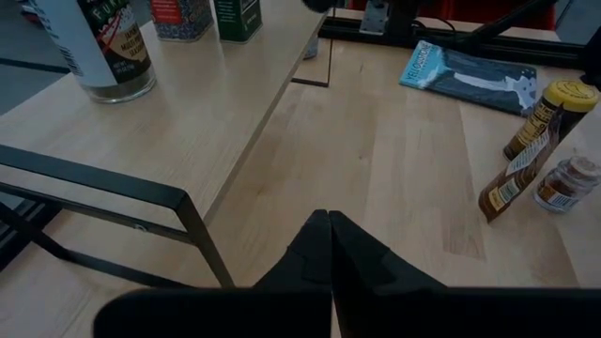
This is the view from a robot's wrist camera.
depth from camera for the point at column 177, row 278 0.293 m
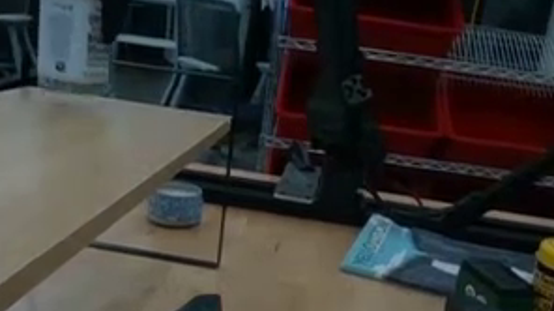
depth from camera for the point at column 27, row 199 0.280 m
